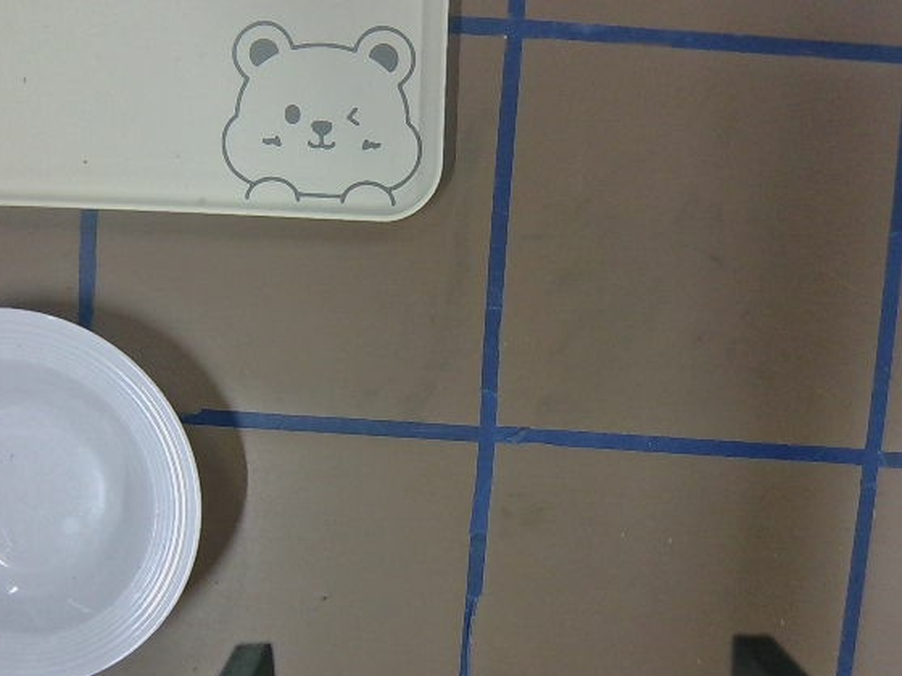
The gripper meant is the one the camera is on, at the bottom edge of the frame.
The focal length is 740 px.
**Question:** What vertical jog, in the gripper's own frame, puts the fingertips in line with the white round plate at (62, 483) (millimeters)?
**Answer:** Move 28 mm down.

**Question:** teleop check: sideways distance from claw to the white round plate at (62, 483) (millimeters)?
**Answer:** That's 244 mm to the left.

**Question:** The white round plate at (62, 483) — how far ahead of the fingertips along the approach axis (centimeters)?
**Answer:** Estimated 29.0 cm.

